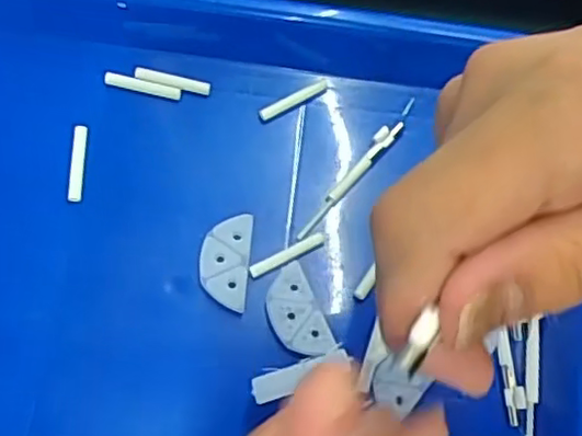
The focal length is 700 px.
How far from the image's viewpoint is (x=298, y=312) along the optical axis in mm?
278

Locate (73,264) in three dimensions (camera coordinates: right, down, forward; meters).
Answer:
(-0.089, 0.019, 0.286)

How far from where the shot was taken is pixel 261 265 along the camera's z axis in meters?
0.286

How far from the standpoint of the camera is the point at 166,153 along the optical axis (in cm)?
30.5

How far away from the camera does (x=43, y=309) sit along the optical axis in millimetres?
278

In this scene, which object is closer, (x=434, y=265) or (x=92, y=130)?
(x=434, y=265)

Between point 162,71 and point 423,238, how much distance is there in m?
0.204

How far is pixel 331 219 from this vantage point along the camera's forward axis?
297mm

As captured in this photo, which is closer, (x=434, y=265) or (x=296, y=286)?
(x=434, y=265)

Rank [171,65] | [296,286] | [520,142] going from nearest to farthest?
[520,142] < [296,286] < [171,65]

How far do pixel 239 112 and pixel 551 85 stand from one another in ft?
0.619

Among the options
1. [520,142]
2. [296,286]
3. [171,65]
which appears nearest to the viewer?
[520,142]

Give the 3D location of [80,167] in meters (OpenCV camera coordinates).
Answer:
(-0.089, -0.022, 0.297)

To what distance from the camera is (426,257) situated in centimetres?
14.0

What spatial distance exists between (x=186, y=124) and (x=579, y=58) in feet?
0.642

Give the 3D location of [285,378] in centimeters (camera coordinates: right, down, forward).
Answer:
(-0.2, 5.9, 25.7)

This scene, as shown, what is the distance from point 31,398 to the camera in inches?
10.61

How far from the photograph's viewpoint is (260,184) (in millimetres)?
301

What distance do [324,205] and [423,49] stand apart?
8.1cm

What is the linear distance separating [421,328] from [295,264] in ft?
0.486

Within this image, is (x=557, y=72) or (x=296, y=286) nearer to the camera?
(x=557, y=72)

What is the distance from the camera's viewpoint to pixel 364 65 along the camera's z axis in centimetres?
31.7

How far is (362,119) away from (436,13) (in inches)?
2.82
